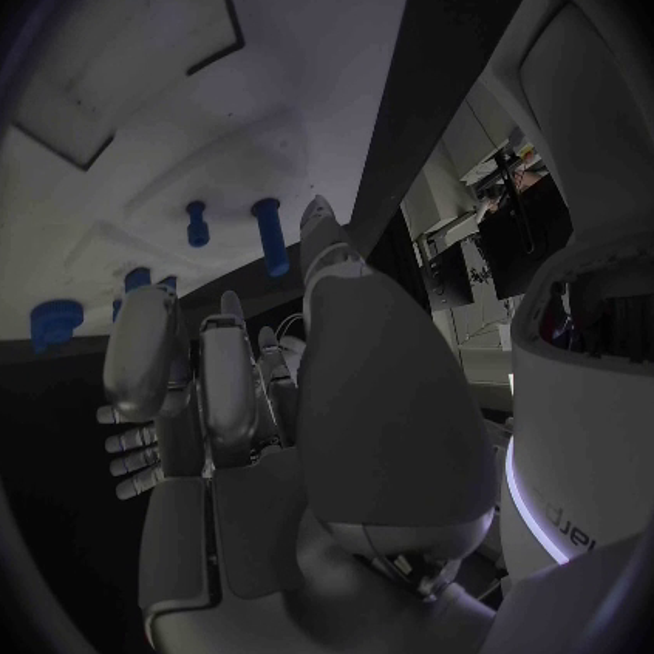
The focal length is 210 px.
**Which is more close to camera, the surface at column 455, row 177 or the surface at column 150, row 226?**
The surface at column 150, row 226

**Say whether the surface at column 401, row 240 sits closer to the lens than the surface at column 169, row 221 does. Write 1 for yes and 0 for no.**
0

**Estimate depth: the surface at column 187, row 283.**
Around 199 millimeters

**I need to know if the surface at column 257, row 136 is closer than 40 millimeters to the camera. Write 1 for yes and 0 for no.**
0

